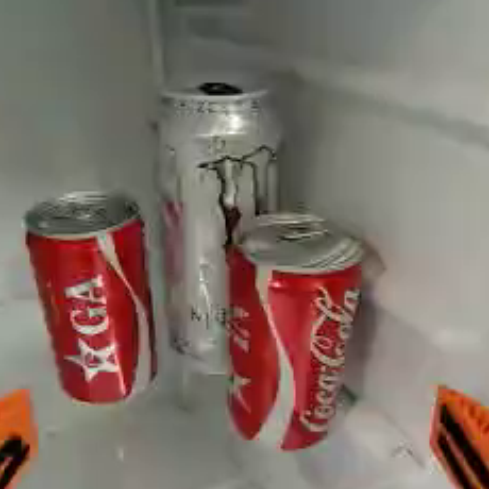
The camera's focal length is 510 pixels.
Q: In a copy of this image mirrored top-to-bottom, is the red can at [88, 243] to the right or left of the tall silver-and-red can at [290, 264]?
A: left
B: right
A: A
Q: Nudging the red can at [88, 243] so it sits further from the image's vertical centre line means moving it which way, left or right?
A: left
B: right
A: A
